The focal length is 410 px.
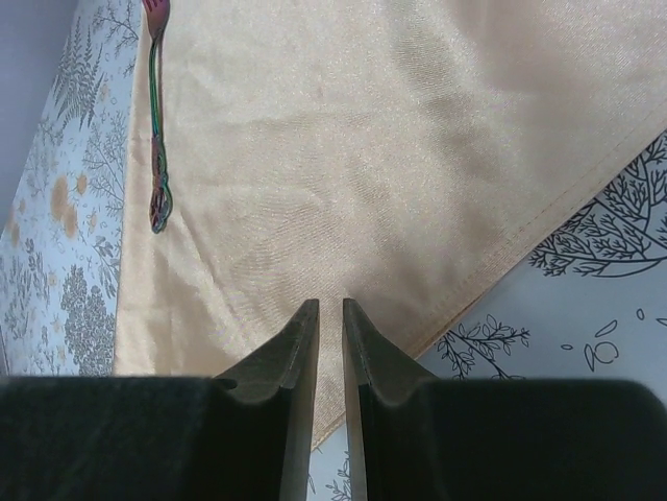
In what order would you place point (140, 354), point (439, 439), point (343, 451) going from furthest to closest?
1. point (140, 354)
2. point (343, 451)
3. point (439, 439)

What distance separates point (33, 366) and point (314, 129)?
16.15 inches

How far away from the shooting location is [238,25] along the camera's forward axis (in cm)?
22.9

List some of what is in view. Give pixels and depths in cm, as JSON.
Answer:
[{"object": "cloth", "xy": [345, 157], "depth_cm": 17.6}]

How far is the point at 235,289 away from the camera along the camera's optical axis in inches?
8.54

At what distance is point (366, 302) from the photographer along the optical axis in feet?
0.54

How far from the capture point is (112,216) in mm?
317

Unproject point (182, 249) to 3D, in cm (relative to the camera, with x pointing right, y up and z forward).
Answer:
(-9.2, 0.3, 25.0)

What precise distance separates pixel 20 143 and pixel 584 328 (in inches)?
22.98

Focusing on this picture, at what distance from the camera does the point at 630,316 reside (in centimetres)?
11.2

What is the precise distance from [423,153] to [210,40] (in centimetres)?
17.0

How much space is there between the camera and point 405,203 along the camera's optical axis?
15.6 centimetres

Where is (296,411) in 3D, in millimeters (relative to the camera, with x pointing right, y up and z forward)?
(-7, -29, 77)

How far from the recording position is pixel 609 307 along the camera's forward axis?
11.5cm

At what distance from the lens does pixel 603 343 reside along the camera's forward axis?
0.380 feet

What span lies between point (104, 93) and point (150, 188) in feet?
0.43

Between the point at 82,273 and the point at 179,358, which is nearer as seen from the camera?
the point at 179,358

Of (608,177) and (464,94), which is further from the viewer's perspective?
(464,94)
